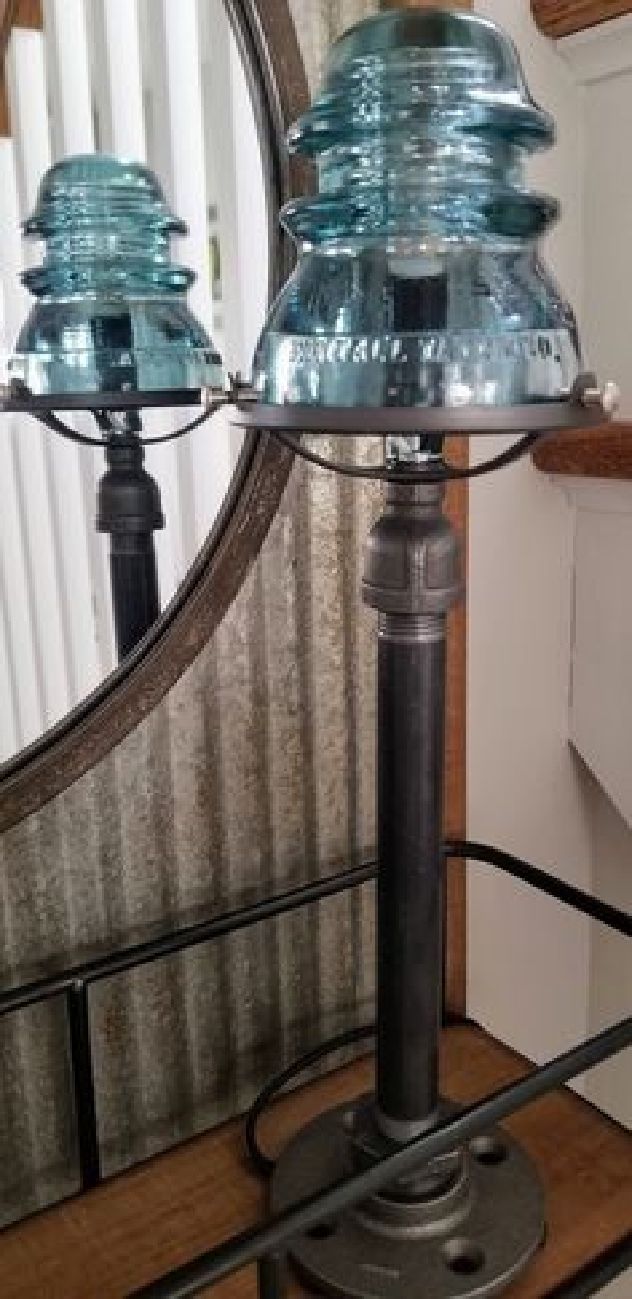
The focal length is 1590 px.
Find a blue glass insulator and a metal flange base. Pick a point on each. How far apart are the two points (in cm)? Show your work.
Blue glass insulator: at (419, 231), depth ≈ 42.2 cm
Metal flange base: at (416, 1230), depth ≈ 49.6 cm
Gap in the image plane ≈ 29.2 cm
Depth gap = 49.6 − 42.2 = 7.4 cm
Total distance = √(gap in the image plane² + depth gap²) = √(29.2² + 7.4²) = 30.1 cm
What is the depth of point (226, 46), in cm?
55.0
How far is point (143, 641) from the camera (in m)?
0.57
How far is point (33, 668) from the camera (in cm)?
55.7
